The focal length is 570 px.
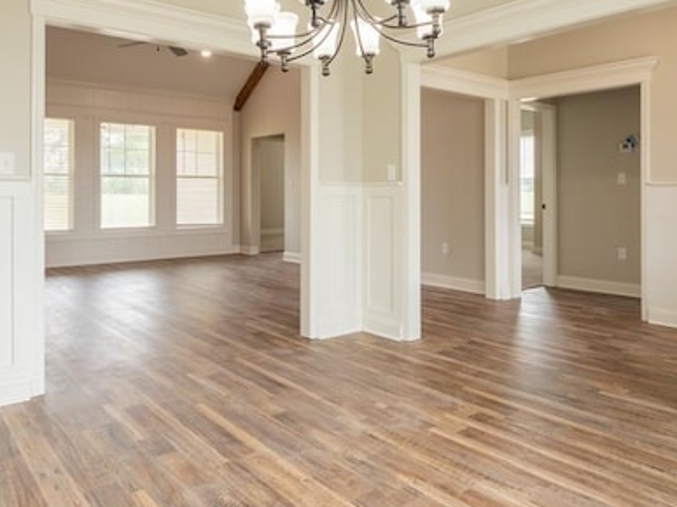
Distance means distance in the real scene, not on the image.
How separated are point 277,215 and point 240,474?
29.9ft

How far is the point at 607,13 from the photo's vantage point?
3.11 metres

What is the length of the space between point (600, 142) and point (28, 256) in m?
6.13

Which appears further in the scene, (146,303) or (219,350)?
(146,303)

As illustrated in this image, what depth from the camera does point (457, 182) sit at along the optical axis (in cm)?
661

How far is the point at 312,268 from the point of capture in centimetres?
449

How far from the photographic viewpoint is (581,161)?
6864 millimetres

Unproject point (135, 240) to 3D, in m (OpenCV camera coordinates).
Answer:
(-3.31, -0.23, 9.16)

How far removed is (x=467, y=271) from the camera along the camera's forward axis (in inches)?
260

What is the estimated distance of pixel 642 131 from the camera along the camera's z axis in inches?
203

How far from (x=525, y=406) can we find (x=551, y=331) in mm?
1842

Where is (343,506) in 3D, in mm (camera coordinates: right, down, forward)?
(14, 910, 2186)

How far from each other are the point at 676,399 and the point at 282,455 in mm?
2208

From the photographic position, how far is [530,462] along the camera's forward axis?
8.35 feet

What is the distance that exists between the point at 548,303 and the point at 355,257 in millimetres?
2429

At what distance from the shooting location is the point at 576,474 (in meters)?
2.44

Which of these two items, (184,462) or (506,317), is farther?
(506,317)

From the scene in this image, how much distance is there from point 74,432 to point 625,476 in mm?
2437

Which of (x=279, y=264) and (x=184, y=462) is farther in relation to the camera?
(x=279, y=264)

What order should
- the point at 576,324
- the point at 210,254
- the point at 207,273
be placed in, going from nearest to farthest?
the point at 576,324 → the point at 207,273 → the point at 210,254

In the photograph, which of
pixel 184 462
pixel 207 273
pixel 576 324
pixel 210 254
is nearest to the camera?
pixel 184 462

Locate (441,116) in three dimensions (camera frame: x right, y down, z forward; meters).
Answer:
(1.22, -1.64, 6.66)

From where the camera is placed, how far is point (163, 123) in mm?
9264
